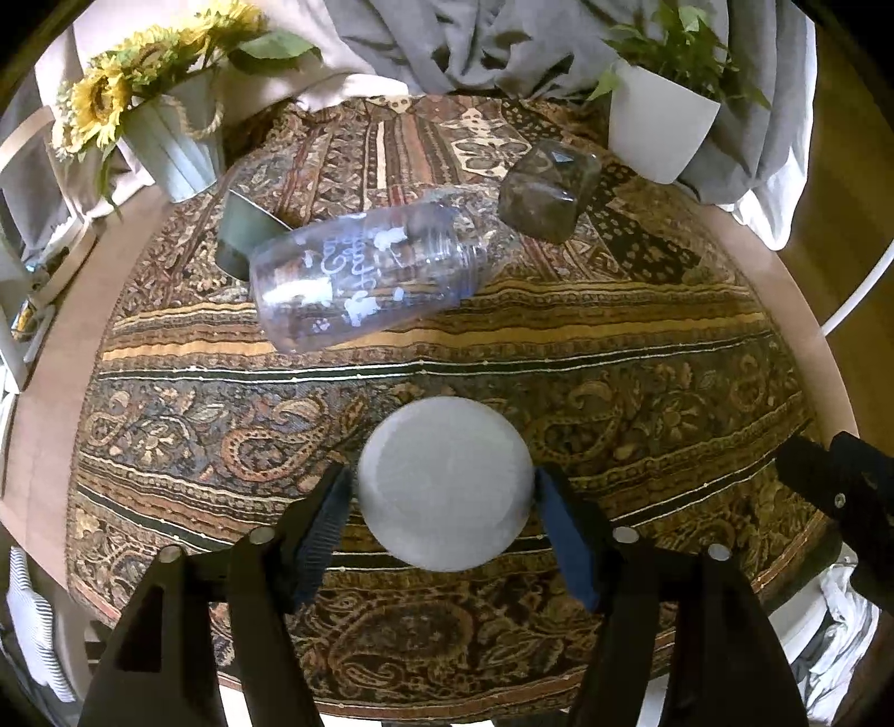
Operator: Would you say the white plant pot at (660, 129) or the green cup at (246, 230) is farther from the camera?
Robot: white plant pot
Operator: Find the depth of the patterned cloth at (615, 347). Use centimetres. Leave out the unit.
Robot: 20.3
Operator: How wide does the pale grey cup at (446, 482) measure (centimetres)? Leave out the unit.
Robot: 6.0
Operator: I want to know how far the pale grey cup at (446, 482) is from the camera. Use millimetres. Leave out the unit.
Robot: 108
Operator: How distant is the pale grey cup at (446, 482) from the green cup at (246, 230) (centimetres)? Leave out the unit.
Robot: 21.4
